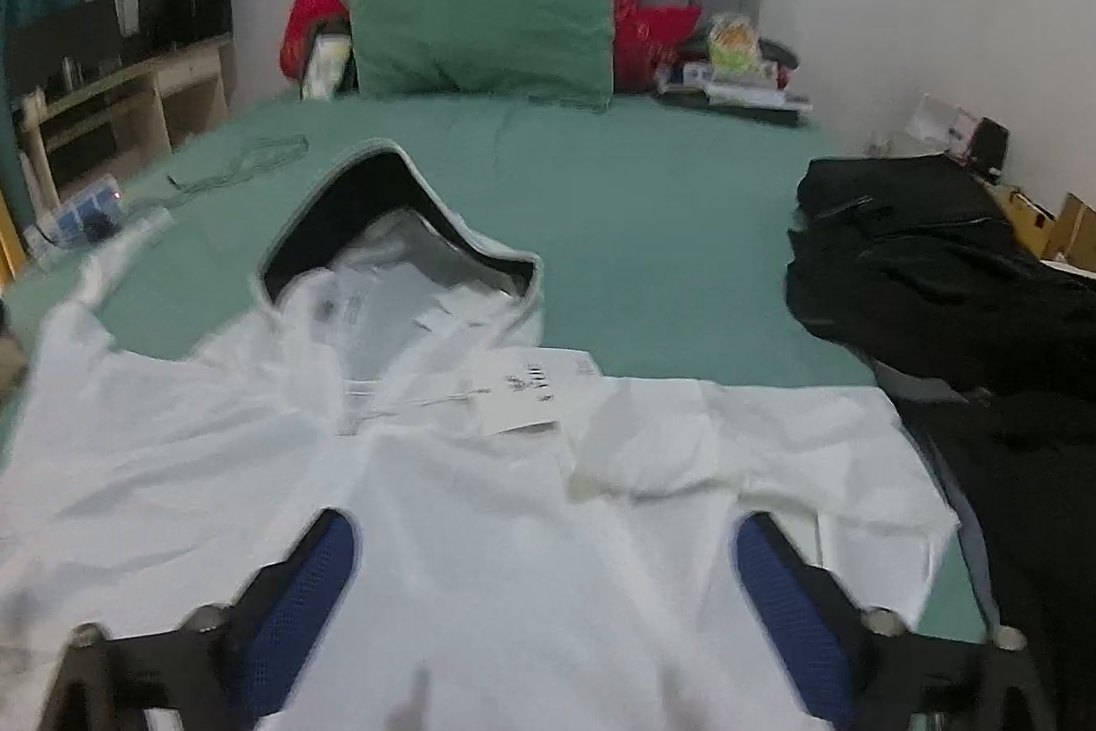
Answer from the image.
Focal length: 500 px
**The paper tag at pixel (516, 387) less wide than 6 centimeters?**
No

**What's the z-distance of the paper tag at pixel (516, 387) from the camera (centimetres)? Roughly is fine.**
29 centimeters

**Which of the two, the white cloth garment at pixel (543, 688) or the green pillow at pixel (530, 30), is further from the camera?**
The green pillow

